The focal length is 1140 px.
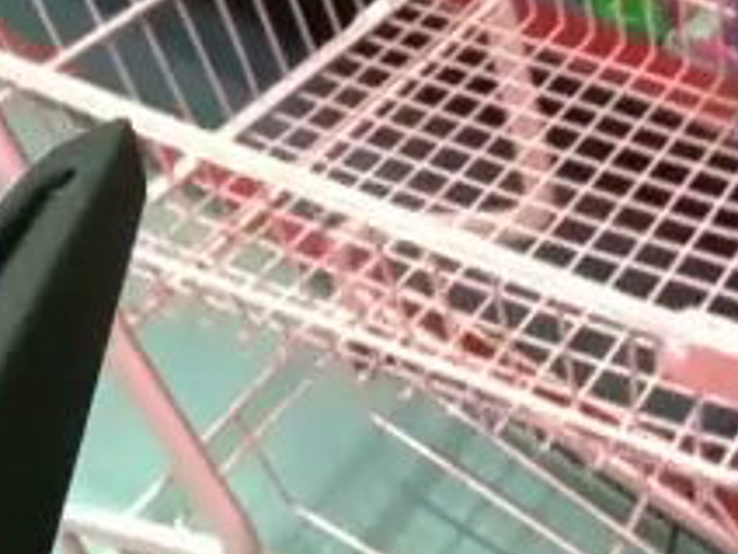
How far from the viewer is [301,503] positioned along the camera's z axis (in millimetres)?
1164

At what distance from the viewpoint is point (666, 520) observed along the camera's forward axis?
1069 mm

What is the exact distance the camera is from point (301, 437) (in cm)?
121.1

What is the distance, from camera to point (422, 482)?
3.798 ft

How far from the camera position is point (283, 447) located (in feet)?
3.966
